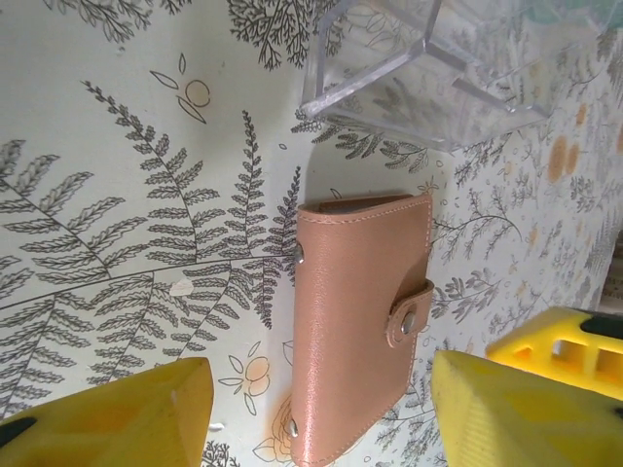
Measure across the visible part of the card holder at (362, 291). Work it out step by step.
Actual span ≈ 10.4 cm
Opposite edges: (358, 438), (367, 198)
Apparent span = √((367 − 358)² + (438 − 198)²) = 240 px
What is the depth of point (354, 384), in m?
0.15
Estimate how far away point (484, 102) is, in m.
0.14
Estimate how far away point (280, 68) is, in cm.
12.3
